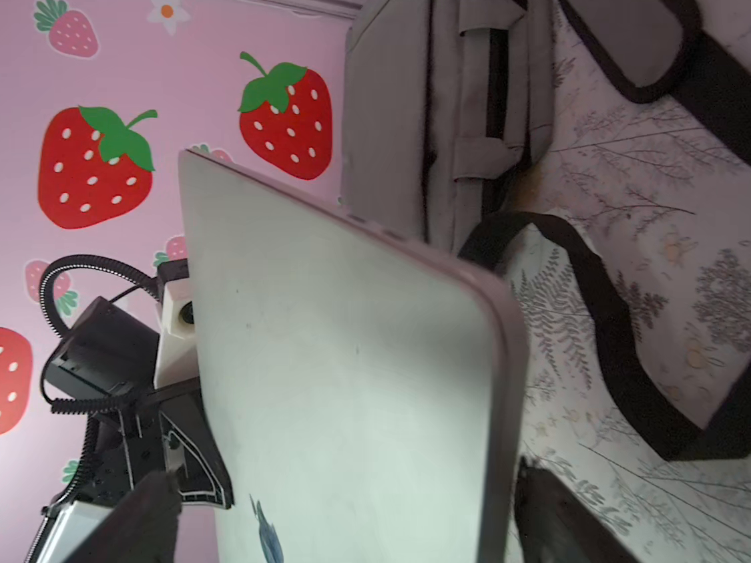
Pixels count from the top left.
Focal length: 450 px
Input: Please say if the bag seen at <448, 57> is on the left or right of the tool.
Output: Right.
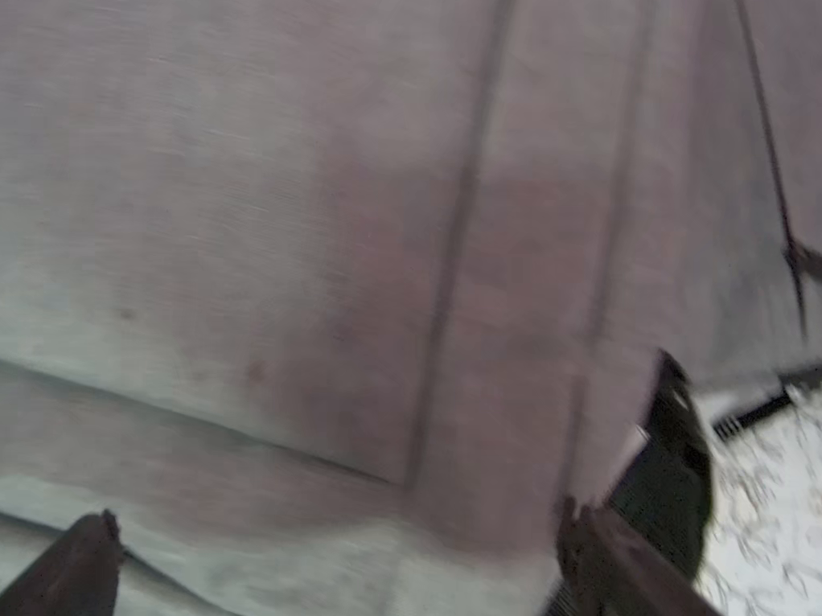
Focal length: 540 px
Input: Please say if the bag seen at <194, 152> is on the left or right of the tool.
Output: Left.
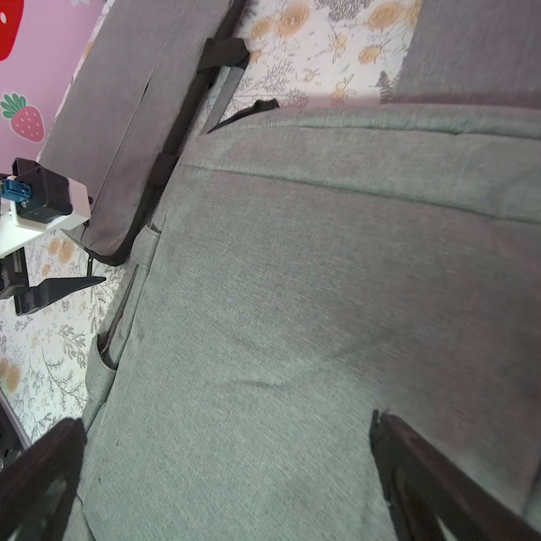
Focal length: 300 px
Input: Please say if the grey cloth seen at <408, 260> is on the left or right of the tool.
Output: Right.
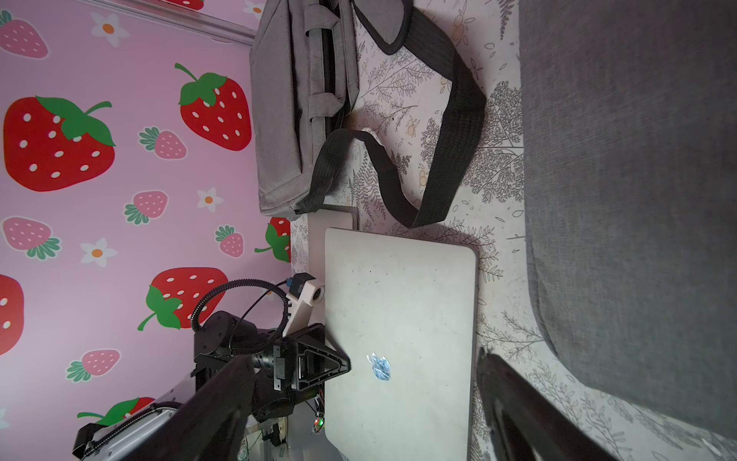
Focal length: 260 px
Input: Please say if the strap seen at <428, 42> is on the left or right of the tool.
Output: Right.
